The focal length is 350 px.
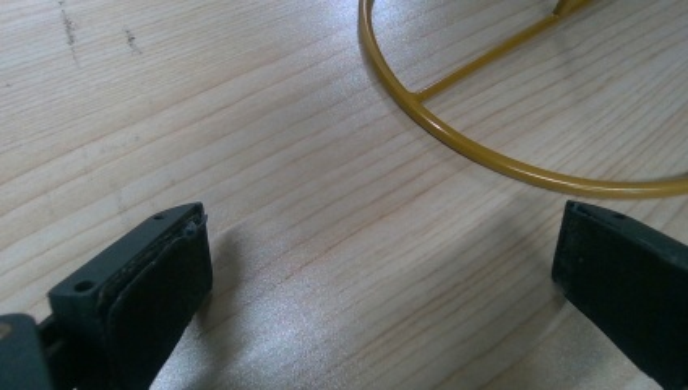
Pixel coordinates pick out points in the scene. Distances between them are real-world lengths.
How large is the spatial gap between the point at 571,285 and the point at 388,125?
0.095 meters

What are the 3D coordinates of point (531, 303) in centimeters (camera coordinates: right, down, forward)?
(6.6, 3.8, 12.4)

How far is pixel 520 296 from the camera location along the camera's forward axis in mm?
125

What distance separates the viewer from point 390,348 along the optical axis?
118 millimetres

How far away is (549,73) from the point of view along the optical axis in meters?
0.170

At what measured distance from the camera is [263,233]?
13.6cm

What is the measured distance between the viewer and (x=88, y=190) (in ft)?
0.471

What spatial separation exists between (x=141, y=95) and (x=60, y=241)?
0.074 m

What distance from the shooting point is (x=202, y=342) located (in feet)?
0.378

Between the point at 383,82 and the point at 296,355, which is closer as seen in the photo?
the point at 296,355

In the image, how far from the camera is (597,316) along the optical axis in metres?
0.083

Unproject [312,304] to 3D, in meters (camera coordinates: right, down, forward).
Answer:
(-0.011, 0.038, 0.124)

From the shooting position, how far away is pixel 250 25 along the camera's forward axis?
0.614ft

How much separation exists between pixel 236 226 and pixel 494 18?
0.169 m

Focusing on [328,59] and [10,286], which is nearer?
[10,286]

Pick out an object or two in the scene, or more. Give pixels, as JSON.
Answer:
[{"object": "yellow wire ring", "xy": [455, 142]}]

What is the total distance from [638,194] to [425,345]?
0.346ft
